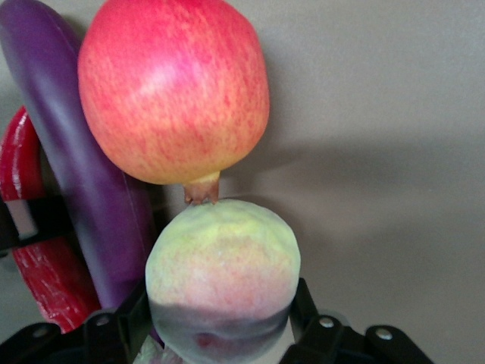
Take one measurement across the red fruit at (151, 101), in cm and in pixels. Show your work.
True size ≈ 6.7 cm
Edges: (81, 101), (269, 101)
Size in pixels = 269 - 81 = 188 px
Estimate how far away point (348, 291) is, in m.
0.171
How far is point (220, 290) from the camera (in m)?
0.108
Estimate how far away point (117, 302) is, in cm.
14.4
